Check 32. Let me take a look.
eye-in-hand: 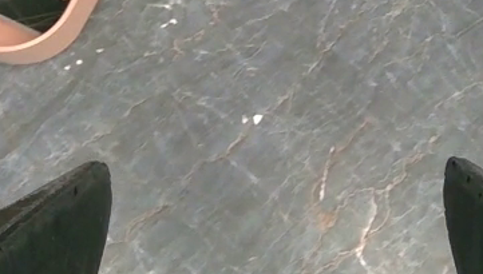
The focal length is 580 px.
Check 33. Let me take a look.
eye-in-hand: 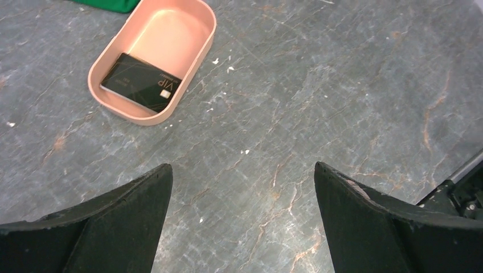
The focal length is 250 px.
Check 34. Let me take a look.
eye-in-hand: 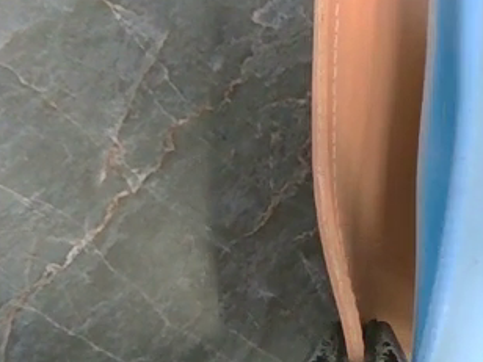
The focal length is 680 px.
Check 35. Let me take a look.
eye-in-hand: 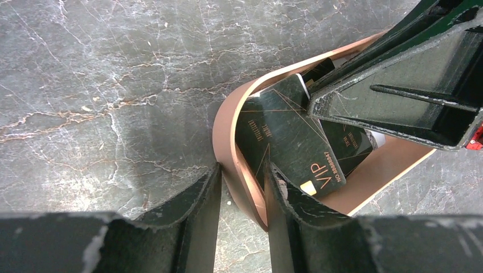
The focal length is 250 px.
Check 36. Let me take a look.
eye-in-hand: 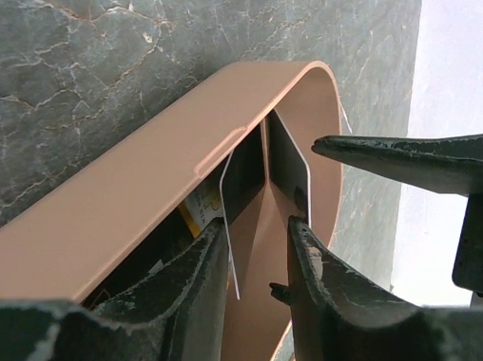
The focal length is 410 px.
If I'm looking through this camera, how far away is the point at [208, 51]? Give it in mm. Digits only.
170
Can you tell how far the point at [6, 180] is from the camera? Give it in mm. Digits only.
107
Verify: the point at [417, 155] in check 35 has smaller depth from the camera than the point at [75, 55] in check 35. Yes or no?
No.
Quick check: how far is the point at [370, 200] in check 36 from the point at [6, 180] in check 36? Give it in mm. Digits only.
450
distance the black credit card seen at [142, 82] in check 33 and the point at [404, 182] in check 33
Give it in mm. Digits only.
425
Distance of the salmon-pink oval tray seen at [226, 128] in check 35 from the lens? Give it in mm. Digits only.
125
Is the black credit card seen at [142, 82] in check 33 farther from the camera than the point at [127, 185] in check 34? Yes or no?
Yes.
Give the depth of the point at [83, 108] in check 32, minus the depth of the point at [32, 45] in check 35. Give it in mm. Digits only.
222
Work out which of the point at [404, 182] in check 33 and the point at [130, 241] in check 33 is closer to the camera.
point at [130, 241] in check 33
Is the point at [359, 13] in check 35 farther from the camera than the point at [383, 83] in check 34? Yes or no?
Yes.
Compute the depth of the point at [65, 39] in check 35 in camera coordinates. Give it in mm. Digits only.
127
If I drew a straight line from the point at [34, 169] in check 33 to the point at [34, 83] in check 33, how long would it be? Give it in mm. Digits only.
109
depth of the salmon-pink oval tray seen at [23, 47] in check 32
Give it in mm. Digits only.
306
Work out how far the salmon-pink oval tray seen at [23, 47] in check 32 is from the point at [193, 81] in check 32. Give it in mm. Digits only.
97
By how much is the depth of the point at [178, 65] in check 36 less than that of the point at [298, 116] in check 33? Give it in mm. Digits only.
225
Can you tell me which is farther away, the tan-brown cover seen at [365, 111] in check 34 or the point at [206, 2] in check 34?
point at [206, 2] in check 34
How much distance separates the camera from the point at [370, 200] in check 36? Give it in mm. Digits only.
498
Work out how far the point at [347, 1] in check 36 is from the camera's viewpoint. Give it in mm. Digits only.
311
